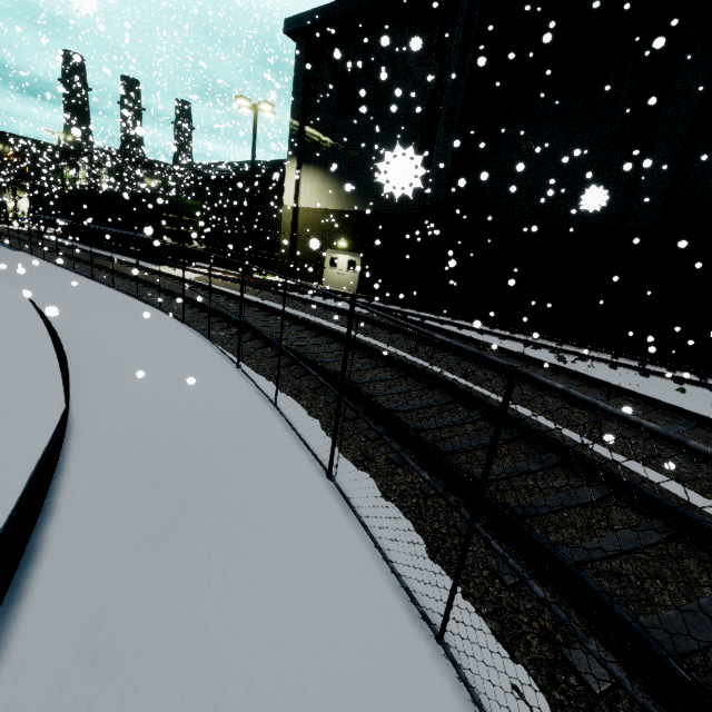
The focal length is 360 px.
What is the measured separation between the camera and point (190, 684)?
6.92 ft

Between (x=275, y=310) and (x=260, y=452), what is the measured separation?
27.4 ft

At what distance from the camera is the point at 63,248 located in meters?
23.7

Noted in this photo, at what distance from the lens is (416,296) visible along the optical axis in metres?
20.6

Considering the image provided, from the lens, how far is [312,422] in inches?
215

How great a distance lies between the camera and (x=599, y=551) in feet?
11.4

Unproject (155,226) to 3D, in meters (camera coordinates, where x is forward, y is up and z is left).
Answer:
(21.44, 7.80, 12.09)

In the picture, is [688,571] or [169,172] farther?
[169,172]

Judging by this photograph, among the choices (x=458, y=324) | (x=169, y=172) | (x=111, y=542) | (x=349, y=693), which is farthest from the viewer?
(x=169, y=172)

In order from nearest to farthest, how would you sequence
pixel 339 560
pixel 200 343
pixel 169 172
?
pixel 339 560
pixel 200 343
pixel 169 172

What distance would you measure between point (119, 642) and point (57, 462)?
2353mm

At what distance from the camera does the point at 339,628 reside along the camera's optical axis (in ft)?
8.34

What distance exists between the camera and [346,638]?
249 cm

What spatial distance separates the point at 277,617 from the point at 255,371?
5.18 meters

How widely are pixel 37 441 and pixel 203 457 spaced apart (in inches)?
65.7

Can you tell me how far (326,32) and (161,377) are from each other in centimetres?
2529

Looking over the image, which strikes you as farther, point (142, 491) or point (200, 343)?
point (200, 343)

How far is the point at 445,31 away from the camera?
17109 mm

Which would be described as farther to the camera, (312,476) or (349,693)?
(312,476)

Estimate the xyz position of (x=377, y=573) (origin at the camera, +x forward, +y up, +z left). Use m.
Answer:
(3.02, -1.85, -0.18)

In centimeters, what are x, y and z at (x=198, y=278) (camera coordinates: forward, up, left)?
(1898, 412, 839)

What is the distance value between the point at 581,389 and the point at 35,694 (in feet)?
33.3

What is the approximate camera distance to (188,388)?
6000mm
